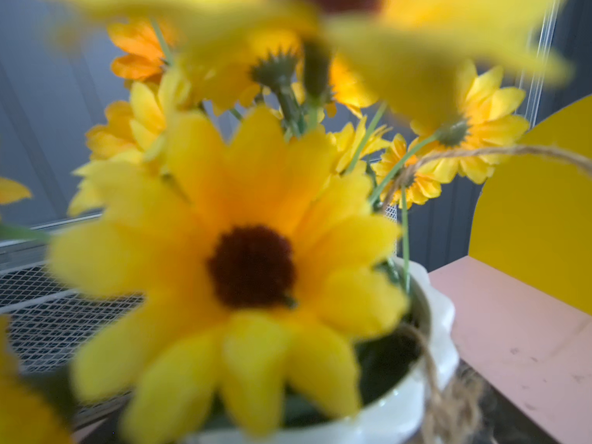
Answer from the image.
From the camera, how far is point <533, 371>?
about 5.2 in
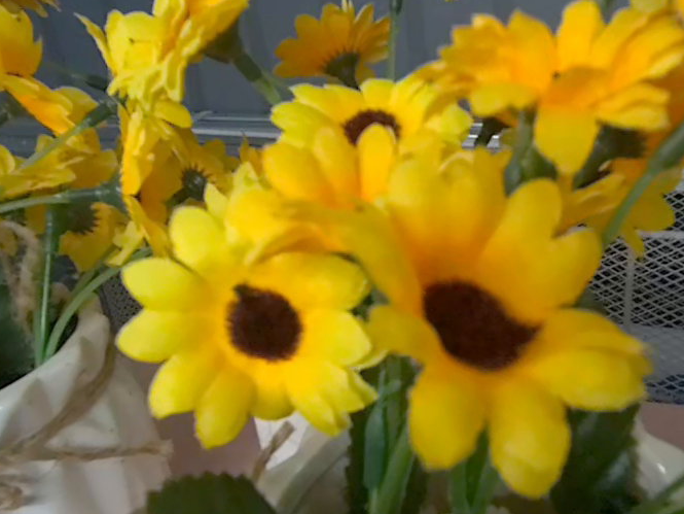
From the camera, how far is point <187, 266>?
about 4.4 in
